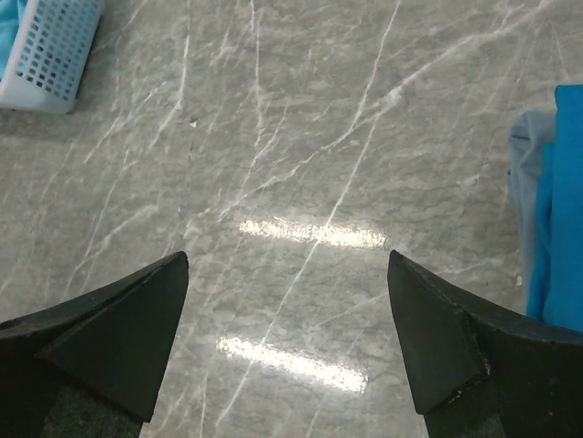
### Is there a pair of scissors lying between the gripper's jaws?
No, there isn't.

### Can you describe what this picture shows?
Two dark gripper jaws are held above a grey marble-patterned surface with white veins and bright reflections, with part of a pale perforated basket at the top left and blue and greyish fabric at the right edge.

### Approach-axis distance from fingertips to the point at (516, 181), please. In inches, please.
4.1in along the approach axis.

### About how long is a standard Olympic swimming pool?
50 metres

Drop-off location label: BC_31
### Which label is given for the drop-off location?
The drop-off location is labelled BC_31.

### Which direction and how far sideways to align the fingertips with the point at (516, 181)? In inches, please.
It comes to 6.3in to the right.

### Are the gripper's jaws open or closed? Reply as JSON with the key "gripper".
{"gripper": "open"}

